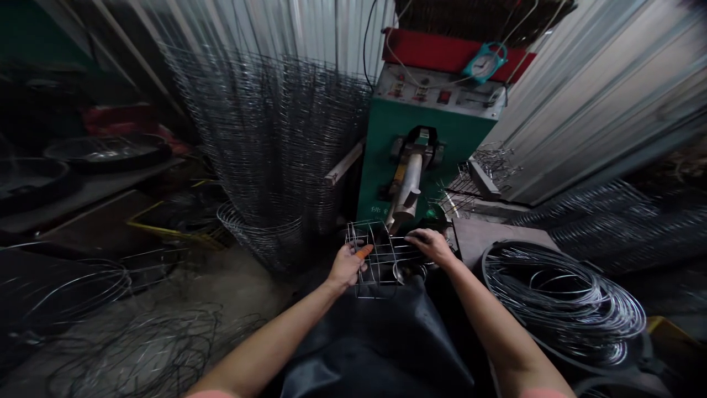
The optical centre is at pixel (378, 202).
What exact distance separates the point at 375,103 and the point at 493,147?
92.4 cm

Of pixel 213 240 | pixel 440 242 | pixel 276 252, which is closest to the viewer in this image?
pixel 440 242

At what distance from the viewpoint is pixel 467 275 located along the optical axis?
32.9 cm

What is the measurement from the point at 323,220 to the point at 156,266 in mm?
721

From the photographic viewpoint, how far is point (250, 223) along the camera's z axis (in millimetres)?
763

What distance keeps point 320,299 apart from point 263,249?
0.583 meters

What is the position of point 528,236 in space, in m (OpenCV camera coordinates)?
(0.671, 0.203, 0.781)

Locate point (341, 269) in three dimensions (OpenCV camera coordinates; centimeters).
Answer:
(-6.9, 16.8, 33.2)

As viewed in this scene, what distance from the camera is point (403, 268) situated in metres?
0.998

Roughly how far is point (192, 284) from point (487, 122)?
154.0 cm

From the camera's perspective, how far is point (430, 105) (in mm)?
468

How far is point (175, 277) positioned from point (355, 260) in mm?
1160

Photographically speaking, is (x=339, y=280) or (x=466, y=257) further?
(x=466, y=257)

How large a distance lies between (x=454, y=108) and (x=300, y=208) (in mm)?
728

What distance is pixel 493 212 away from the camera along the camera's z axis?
161.3 cm

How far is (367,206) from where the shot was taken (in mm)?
885

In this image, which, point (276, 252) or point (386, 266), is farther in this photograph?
point (386, 266)

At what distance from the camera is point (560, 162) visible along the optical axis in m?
1.172

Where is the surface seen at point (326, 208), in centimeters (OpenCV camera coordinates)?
(-25.0, 4.1, 84.7)

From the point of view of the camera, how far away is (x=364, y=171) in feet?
2.348

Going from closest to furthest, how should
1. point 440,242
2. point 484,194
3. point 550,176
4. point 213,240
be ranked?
point 440,242, point 484,194, point 213,240, point 550,176

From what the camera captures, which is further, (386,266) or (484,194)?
(386,266)

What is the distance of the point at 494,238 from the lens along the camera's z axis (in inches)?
30.29
